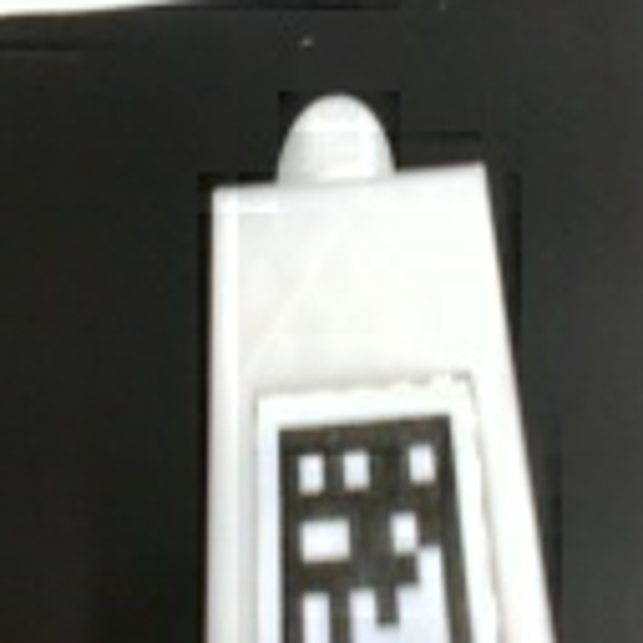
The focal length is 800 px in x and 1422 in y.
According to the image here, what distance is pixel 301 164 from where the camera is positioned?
130 mm

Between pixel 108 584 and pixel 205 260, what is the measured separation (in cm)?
4.0

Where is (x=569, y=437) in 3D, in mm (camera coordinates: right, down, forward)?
(41, 11, 130)

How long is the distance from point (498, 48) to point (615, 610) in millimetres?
74

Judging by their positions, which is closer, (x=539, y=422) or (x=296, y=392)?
(x=296, y=392)

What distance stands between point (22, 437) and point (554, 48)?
11.1 cm

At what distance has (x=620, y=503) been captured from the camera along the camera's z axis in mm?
126

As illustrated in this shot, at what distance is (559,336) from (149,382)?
2.78 inches

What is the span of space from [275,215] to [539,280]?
0.059m

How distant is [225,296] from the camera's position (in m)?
0.100

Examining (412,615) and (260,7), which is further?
(260,7)

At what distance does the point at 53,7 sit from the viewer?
0.567 ft

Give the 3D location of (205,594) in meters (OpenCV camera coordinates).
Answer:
(-0.018, 0.023, 0.121)

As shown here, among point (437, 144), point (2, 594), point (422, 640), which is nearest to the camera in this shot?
point (422, 640)

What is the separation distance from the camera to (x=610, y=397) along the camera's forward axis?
133 millimetres

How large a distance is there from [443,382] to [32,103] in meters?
0.102

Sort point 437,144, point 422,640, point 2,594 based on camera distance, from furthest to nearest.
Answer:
point 437,144, point 2,594, point 422,640

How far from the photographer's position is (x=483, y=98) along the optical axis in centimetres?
16.0

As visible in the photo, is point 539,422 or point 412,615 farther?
point 539,422

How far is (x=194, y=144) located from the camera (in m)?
0.157

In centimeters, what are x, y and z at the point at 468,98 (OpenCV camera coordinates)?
(2.9, -2.5, 16.0)

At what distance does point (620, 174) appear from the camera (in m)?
0.152

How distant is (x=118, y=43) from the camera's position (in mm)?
168
